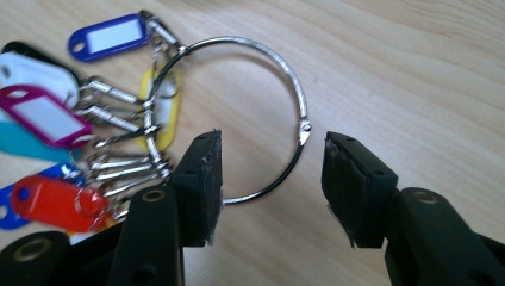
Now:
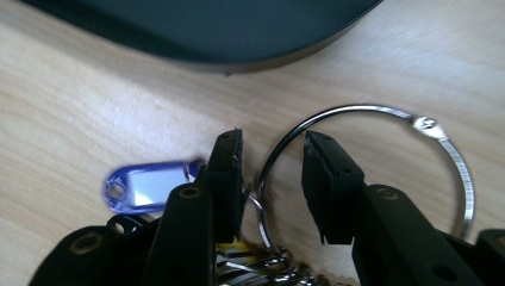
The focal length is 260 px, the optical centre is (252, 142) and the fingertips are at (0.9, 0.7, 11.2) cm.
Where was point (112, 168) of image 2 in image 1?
[75, 29]
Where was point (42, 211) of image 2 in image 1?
out of view
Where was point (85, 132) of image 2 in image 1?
out of view
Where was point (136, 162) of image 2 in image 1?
[94, 22]
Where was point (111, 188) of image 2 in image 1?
[73, 45]
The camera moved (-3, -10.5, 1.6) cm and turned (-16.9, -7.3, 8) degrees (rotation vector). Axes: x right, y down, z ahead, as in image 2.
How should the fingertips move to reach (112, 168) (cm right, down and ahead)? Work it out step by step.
Same point in image 1: (75, 29)
Lens distortion: small
With the camera's turn undone = (75, 29) rotated by (16.9, 7.3, -8) degrees = (75, -35)
Disparity in y = -35 - 168 = -203 px
Pixels from centre = -35 - 142 = -177 px
Depth = (focal length * move down - pixels from centre * move ahead) / disparity = (260 * (-10.5) - (-177) * 1.6) / (-203) = (-2730 - (-283.2)) / (-203) = -2446.8 / (-203) = 12.1 cm
Right of the camera = (x - centre x) * depth / focal length = (112 - 252) * 12.1 / 260 = -6.5 cm
Down from the camera = (y - centre y) * depth / focal length = (168 - 142) * 12.1 / 260 = 1.2 cm
Offset = (right, down, depth) - fingertips = (-6.5, 1.2, 12.1) - (0.9, 0.7, 11.2) = (-7.4, 0.5, 0.9) cm
Would closing now pinch that exact spot? no
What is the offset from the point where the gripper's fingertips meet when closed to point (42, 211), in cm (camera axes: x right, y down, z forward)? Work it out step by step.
Same point in image 1: out of view, so can't triangulate
Depth ≈ 12.7 cm
Right of the camera = (x - centre x) * depth / focal length = (42 - 252) * 12.7 / 260 = -10.3 cm
Down from the camera = (y - centre y) * depth / focal length = (211 - 142) * 12.7 / 260 = 3.4 cm
Offset = (right, down, depth) - fingertips = (-10.3, 3.4, 12.7) - (0.9, 0.7, 11.2) = (-11.2, 2.7, 1.5) cm
Would closing now pinch that exact spot? no
